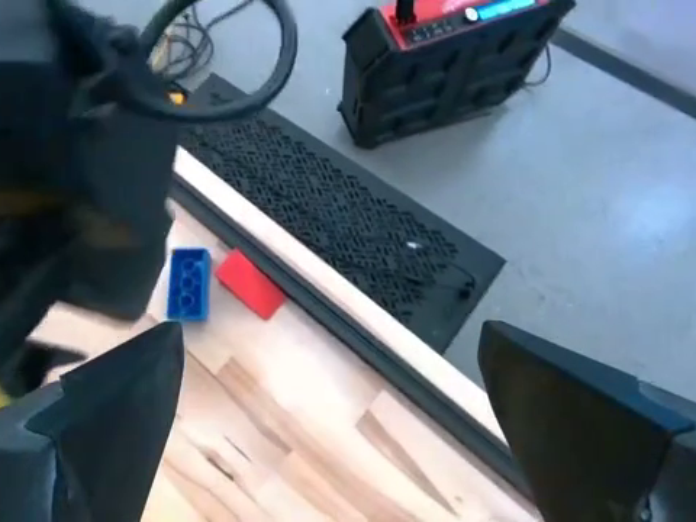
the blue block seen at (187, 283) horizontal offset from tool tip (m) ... left: 0.10
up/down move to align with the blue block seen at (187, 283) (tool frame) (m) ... down: 0.11
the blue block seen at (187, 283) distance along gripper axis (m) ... 0.29
